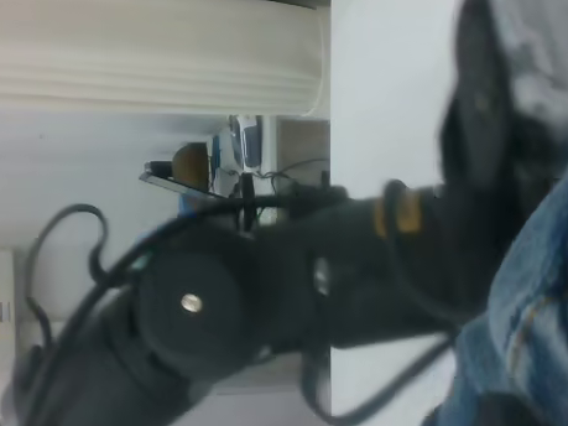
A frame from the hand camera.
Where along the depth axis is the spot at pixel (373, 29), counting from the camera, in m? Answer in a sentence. The z-distance from the camera to the spot at pixel (373, 29) is 0.776 m.
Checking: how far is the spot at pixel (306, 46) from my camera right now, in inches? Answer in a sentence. In camera coordinates, the spot at pixel (306, 46) has a depth of 41.2 in.
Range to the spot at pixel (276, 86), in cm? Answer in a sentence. Looking through the camera, the spot at pixel (276, 86) is about 106.4 cm away.
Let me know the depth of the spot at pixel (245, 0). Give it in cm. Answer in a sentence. The depth of the spot at pixel (245, 0) is 104.1 cm.
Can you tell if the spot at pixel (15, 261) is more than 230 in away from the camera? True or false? False.
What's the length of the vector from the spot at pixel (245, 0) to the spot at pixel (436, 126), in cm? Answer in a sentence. As the crow flies, the spot at pixel (245, 0) to the spot at pixel (436, 126) is 49.4 cm.
